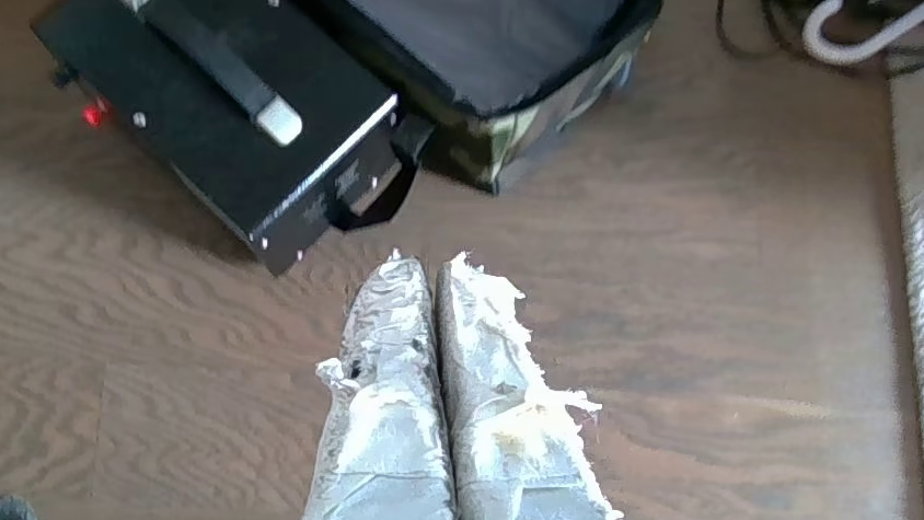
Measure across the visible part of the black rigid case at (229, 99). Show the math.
Real size ≈ 16.5 cm
Endpoints: (169, 166), (304, 18)
Apparent size = √((304 - 169)² + (166 - 18)²) = 200 px
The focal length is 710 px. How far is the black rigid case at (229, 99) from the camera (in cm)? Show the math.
Depth = focal length · real size / apparent size = 710 · 16.5 / 200 = 58.6 cm
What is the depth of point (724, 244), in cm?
68.4
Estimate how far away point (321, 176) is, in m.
0.566
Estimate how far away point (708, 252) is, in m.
0.683
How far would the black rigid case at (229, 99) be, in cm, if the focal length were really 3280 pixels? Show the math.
Depth = focal length · real size / apparent size = 3280 · 16.5 / 200 = 270.6 cm
